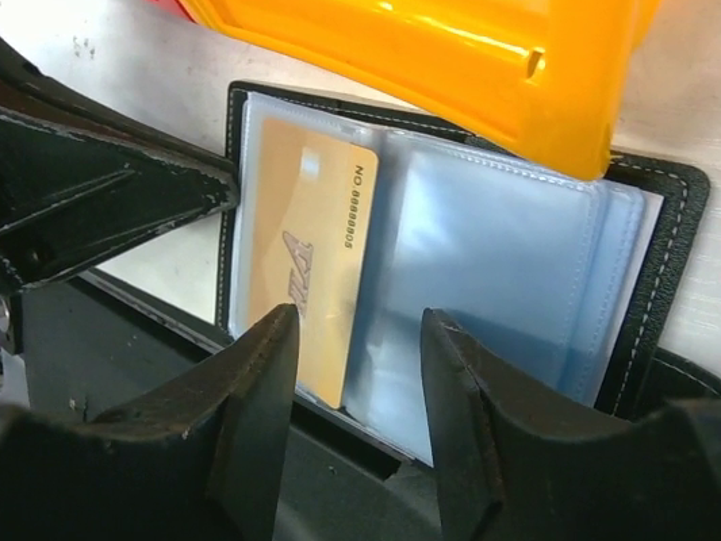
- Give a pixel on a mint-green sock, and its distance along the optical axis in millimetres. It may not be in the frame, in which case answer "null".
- null
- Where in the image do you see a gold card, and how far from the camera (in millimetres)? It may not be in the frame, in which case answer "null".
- x=311, y=250, 176 millimetres
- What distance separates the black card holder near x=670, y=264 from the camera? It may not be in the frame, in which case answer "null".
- 115 millimetres
